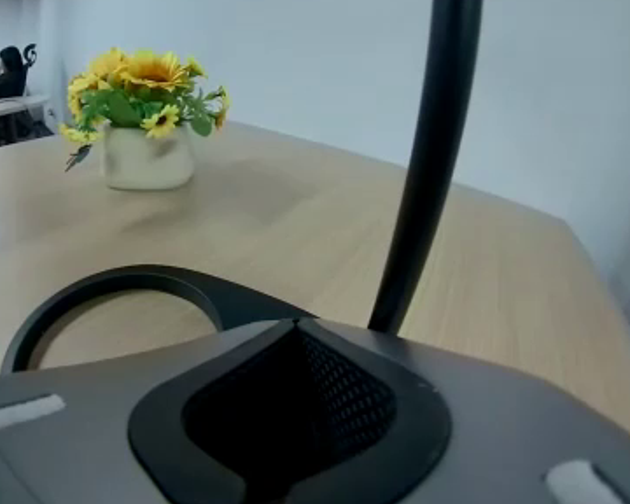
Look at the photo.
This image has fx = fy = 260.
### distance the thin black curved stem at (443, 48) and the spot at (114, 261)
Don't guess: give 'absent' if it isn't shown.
25.7 cm

